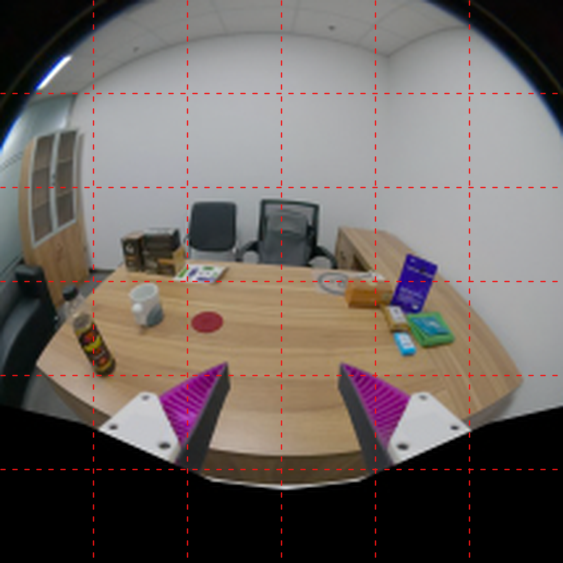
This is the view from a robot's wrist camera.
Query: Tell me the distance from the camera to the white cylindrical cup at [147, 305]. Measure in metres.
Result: 0.53
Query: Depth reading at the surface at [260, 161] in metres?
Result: 1.73
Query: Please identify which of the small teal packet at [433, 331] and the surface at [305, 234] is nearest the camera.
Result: small teal packet at [433, 331]
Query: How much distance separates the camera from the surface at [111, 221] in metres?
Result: 1.90
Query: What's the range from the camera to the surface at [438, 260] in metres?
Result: 1.10
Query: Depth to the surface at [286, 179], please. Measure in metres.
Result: 1.82
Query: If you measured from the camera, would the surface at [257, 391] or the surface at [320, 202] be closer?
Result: surface at [257, 391]
